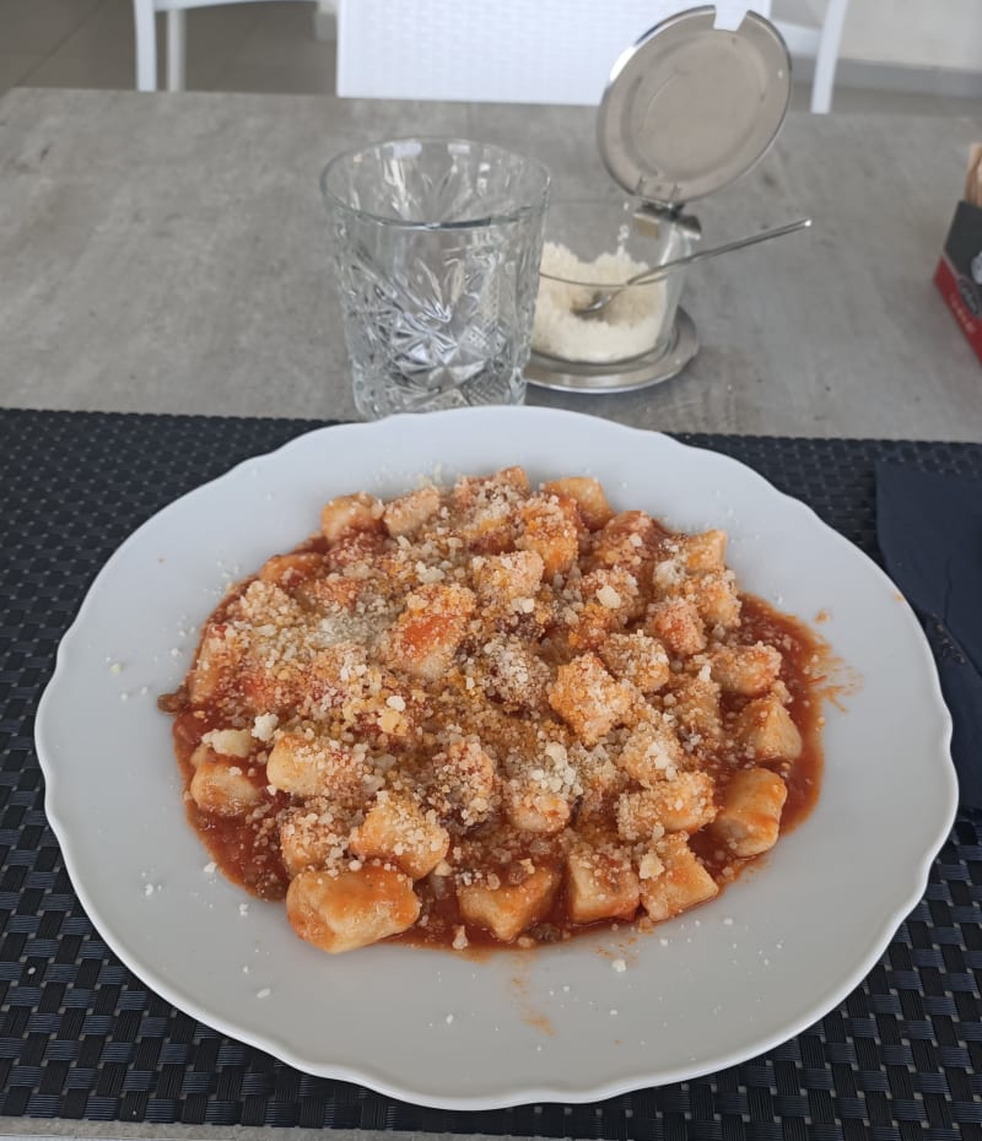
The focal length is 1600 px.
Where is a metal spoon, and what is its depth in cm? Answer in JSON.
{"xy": [689, 260], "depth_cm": 66.6}
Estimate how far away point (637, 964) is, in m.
0.464
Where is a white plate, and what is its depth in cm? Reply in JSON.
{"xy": [540, 991], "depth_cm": 45.9}
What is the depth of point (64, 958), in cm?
48.5
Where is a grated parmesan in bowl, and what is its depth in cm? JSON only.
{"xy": [602, 275], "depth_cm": 68.8}
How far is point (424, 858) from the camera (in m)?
0.477
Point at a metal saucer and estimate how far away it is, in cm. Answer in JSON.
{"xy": [618, 368], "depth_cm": 68.6}
